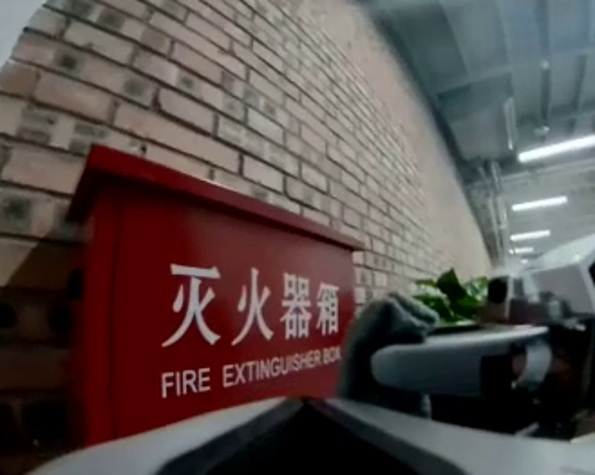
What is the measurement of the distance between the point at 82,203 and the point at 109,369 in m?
0.159

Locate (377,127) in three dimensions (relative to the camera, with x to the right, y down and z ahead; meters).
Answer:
(0.363, -0.510, 1.200)

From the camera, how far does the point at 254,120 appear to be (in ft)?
1.917

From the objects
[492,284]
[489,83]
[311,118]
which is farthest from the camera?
[489,83]

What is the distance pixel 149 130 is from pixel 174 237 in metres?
0.297

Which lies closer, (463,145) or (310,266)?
(310,266)

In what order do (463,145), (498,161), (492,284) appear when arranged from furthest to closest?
1. (498,161)
2. (463,145)
3. (492,284)

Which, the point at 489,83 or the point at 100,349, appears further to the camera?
the point at 489,83

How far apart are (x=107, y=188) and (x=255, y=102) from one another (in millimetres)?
518

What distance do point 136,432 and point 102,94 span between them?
441 mm

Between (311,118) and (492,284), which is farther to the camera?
(311,118)

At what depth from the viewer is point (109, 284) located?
0.505 feet

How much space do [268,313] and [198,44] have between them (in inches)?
22.23

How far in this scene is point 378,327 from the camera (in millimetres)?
130

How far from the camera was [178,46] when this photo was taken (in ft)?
1.492

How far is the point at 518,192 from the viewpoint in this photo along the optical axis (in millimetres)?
3972

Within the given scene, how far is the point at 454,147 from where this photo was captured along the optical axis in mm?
3405

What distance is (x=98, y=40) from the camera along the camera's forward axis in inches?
13.21

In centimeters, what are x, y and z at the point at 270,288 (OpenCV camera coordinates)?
(-2.6, 4.9, 26.1)

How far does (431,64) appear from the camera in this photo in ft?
7.810

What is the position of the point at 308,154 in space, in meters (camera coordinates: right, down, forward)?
(0.029, -0.223, 0.720)

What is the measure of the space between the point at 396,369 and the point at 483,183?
4.750 m

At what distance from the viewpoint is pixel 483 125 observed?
8.757 feet
